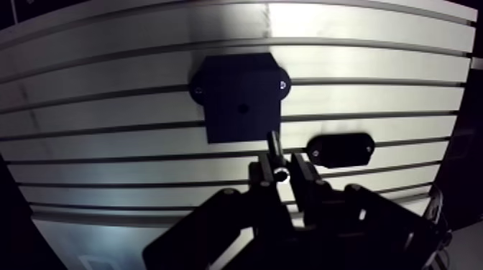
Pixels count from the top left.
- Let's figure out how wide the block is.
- About 10.8 cm
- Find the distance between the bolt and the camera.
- About 18.8 cm
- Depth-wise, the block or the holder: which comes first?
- The block
